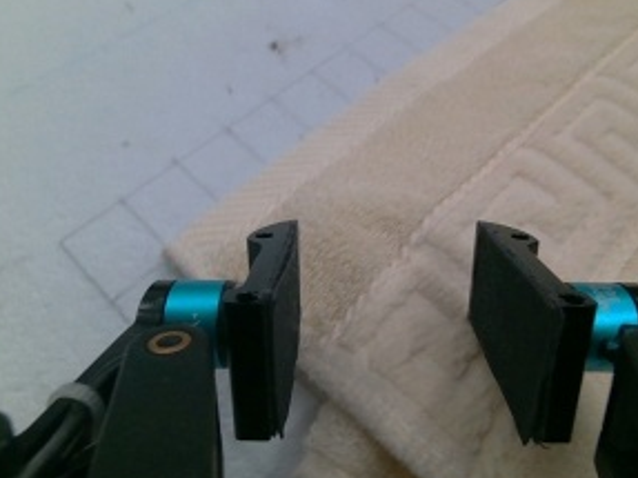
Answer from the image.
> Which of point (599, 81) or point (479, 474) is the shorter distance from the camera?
Point (479, 474)
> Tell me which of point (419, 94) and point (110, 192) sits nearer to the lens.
Point (110, 192)
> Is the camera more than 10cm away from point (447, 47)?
Yep
